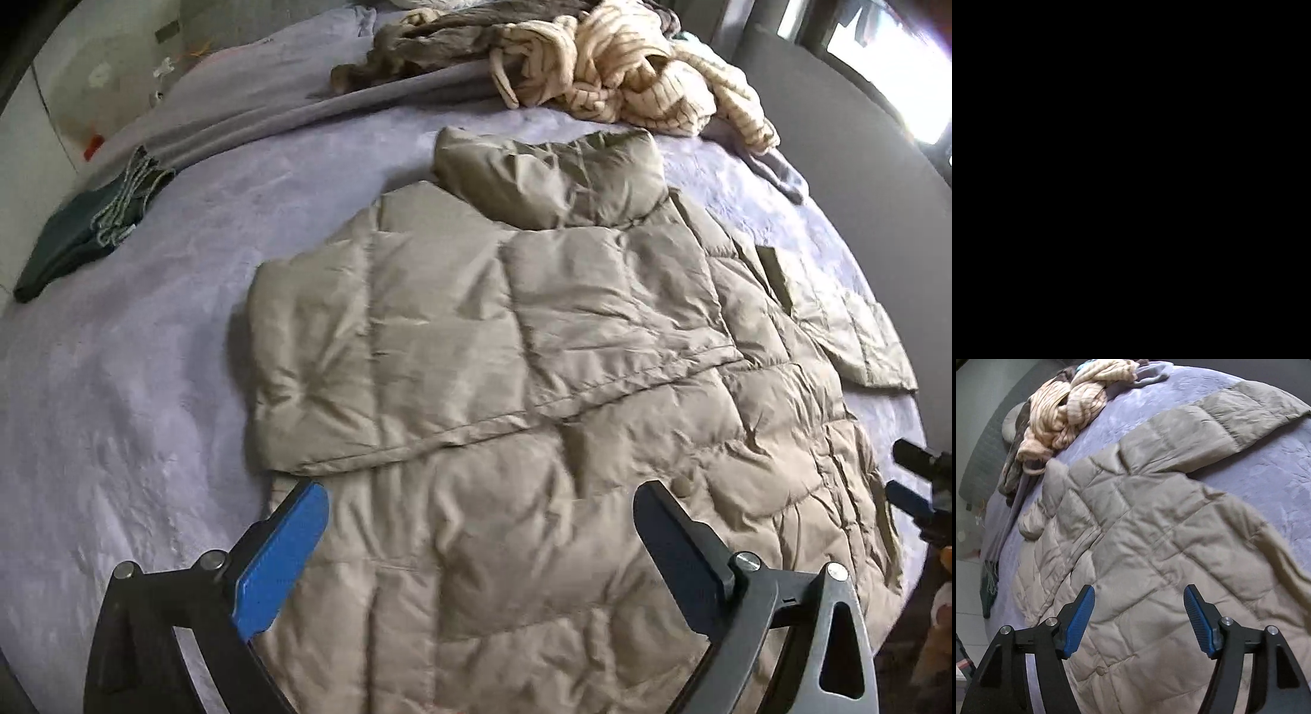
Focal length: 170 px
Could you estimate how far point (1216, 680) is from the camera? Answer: 3.7cm
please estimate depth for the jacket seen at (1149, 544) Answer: 21.5cm
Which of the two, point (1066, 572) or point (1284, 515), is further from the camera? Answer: point (1066, 572)
